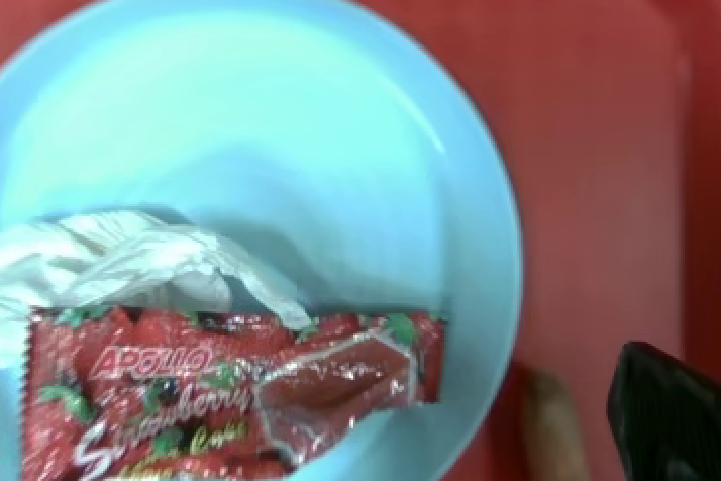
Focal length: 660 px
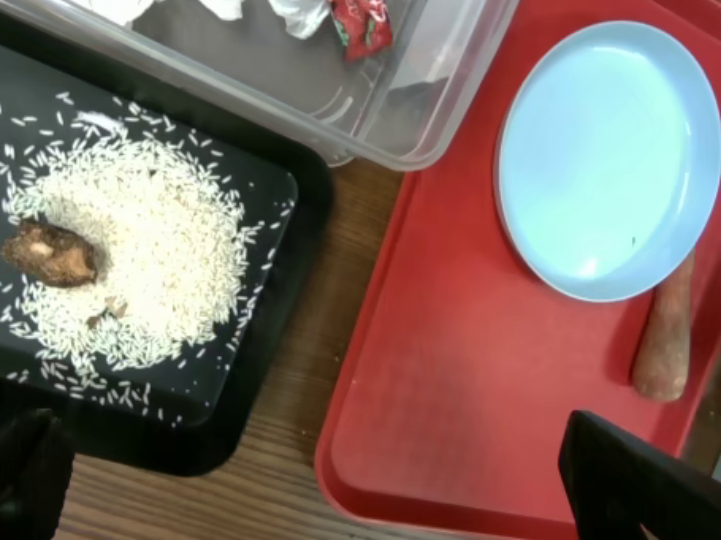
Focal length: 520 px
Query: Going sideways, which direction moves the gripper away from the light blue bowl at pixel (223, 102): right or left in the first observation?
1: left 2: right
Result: 2
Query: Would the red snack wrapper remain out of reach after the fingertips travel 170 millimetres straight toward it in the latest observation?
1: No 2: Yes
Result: 2
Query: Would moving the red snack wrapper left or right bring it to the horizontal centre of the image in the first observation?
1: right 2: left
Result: 1
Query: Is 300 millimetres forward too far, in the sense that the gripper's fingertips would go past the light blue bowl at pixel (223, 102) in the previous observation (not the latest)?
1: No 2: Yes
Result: 2
